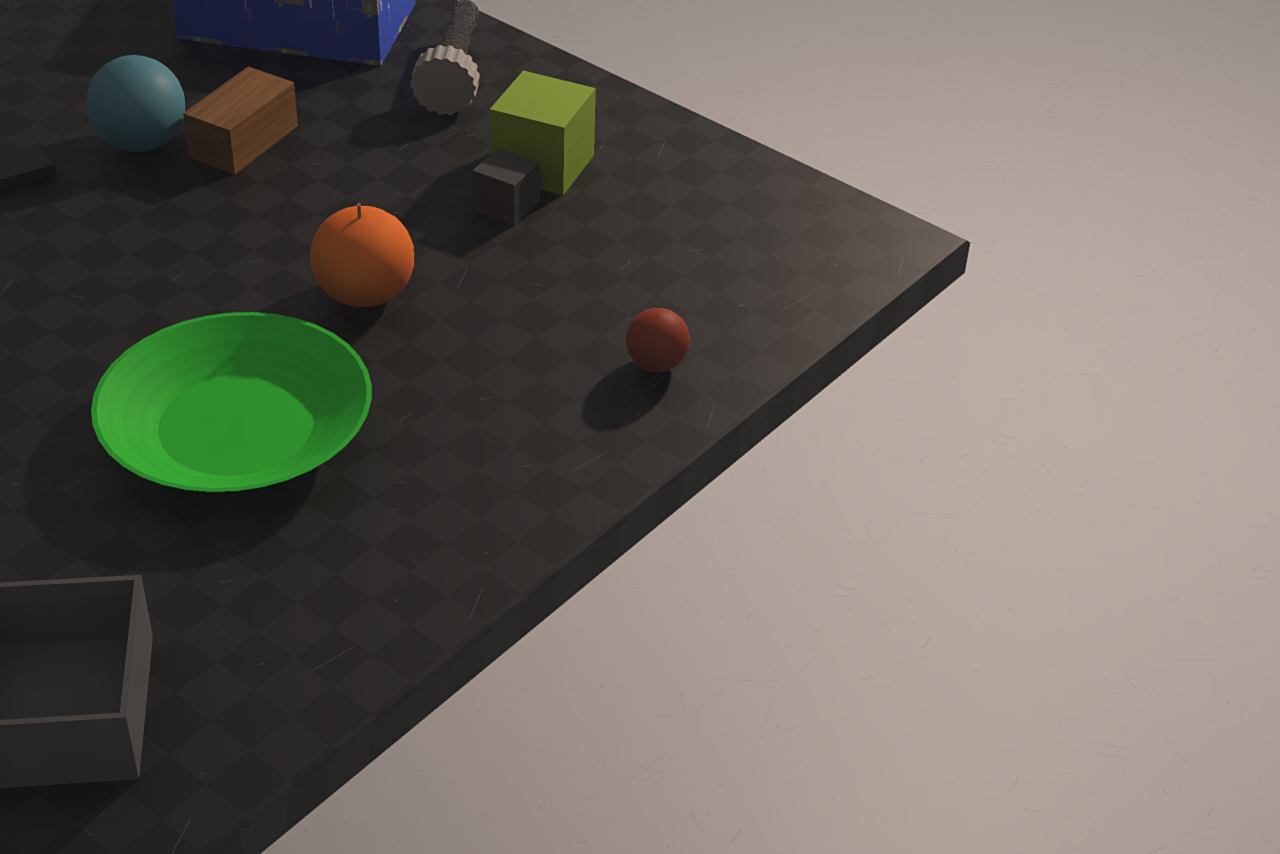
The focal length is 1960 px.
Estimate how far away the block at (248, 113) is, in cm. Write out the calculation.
Physical size: about 8.9 cm
Opposite edges: (190, 157), (291, 82)
Size in the image = sqrt((291 - 190)^2 + (157 - 82)^2) = 126 px
Distance from the camera = focal length * physical size / size in the image = 1960 * 8.9 / 126 = 138.4 cm
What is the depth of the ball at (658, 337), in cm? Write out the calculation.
Physical size: about 3.9 cm
Opposite edges: (658, 308), (658, 371)
Size in the image = 371 - 308 = 63 px
Distance from the camera = focal length * physical size / size in the image = 1960 * 3.9 / 63 = 121.3 cm
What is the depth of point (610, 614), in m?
2.068
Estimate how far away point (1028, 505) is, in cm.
221.9
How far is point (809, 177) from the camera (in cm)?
138.7
